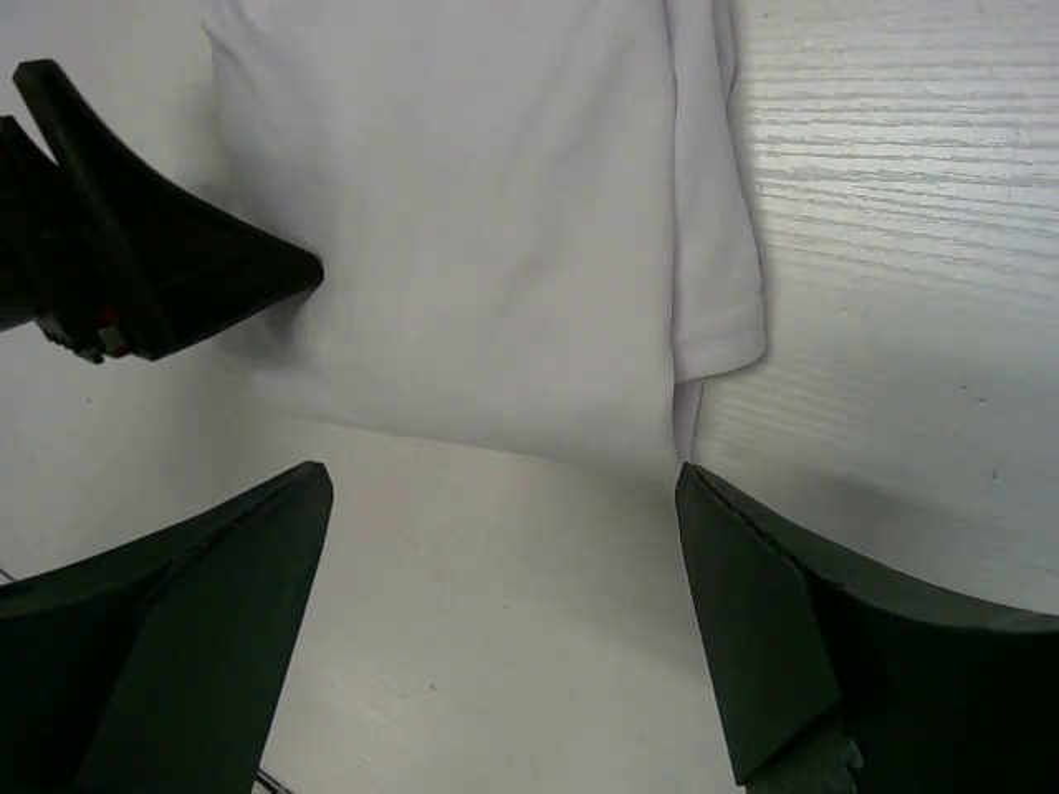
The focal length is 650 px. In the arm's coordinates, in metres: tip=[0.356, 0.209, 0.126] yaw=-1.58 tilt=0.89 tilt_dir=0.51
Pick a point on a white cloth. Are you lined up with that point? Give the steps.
White cloth: at (505, 174)
Where the gripper would land, going straight down: (667, 414)
Error right in the picture ≈ -0.069 m
Error up in the picture ≈ 0.092 m
Picture right, in the arm's axes = (cos(yaw), sin(yaw)) = (cos(-1.58), sin(-1.58)) = (-0.009, -1.000)
Picture up, in the arm's axes = (-sin(yaw), cos(yaw)) = (1.000, -0.009)
Move = error right × picture right + error up × picture up = -0.069 × (-0.009, -1.000) + 0.092 × (1.000, -0.009) = (0.093, 0.068) m
New position = tip + move = (0.356, 0.209) + (0.093, 0.068) = (0.449, 0.277) m
Distance to move = √(0.093² + 0.068²) = 0.115 m
Lined up (within 0.02 m)? 0.115 ≥ 0.02, so no
